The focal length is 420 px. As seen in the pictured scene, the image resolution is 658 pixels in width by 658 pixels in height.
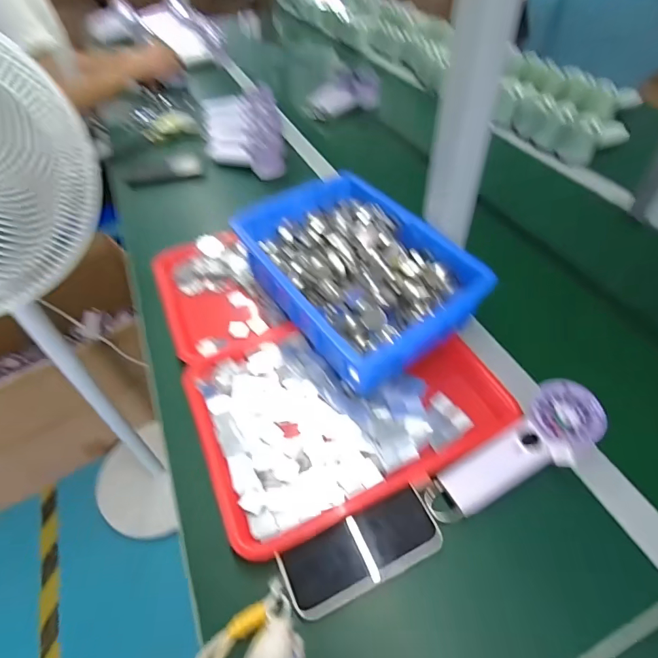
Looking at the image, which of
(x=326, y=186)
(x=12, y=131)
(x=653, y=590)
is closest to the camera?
(x=653, y=590)

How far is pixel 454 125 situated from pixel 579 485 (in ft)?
1.311

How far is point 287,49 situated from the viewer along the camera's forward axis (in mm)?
1946

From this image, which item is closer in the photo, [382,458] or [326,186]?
[382,458]

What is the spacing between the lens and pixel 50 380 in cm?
114.1

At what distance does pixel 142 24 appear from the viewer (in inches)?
62.65

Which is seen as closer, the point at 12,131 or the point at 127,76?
the point at 12,131

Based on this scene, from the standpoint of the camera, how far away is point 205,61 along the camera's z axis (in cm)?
128.3

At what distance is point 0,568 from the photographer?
65.75 inches

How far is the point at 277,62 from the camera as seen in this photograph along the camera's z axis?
2.048 m

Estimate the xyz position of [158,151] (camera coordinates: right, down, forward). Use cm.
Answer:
(-39.3, -41.0, 95.9)

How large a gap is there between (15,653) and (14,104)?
84.81 inches

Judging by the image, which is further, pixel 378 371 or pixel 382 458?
pixel 378 371

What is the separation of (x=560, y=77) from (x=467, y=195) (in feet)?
2.603

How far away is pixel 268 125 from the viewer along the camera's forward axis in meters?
0.916

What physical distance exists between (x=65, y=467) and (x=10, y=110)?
1088 millimetres

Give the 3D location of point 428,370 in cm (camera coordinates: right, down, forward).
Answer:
(12.7, 5.3, 53.3)

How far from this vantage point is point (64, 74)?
3.479 ft

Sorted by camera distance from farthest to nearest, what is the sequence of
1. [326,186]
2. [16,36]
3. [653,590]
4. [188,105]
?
1. [188,105]
2. [16,36]
3. [326,186]
4. [653,590]

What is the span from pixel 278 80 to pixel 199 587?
2.291m

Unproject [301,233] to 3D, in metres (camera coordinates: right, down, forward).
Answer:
(-0.037, -0.131, 0.570)

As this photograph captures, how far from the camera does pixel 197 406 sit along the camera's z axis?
48.5 cm

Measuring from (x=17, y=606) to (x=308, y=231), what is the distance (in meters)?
2.084
